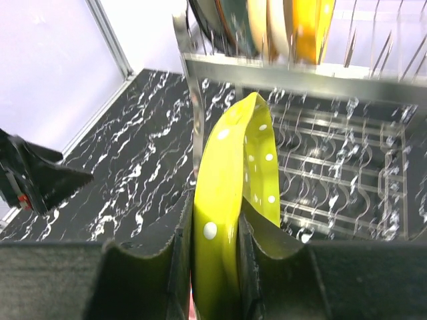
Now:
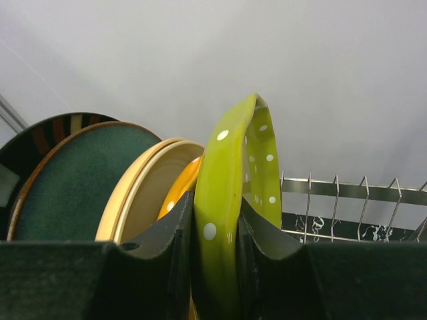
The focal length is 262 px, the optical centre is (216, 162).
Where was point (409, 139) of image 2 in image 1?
out of view
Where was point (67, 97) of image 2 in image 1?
out of view
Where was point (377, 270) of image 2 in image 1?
on the gripper
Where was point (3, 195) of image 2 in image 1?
out of view
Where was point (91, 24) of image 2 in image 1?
out of view
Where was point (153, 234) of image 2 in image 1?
on the gripper
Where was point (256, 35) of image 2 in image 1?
out of view
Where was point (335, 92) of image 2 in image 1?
out of view
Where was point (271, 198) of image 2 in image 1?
moved
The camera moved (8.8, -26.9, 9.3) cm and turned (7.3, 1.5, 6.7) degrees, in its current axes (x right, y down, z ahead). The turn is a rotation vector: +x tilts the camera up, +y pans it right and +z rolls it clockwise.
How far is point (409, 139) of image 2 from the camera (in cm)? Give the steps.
Same point in image 1: out of view, so can't triangulate
Depth: about 43.0 cm
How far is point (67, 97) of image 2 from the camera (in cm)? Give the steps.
Same point in image 1: out of view, so can't triangulate
Depth: about 58.2 cm
